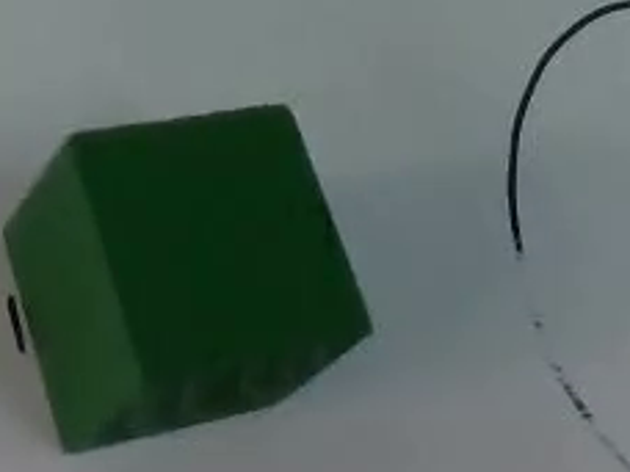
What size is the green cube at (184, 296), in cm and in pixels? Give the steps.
True span ≈ 6.1 cm
Edge pixels: (141, 125), (215, 419)
Apparent span = √((215 - 141)² + (419 - 125)²) = 303 px
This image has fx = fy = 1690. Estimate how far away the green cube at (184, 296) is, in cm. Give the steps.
Depth = focal length · true span / apparent span = 1690 · 6.1 / 303 = 34.0 cm
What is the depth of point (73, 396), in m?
0.332
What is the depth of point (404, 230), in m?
0.401
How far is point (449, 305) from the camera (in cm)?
39.5
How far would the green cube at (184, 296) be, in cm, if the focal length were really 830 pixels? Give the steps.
Depth = focal length · true span / apparent span = 830 · 6.1 / 303 = 16.7 cm
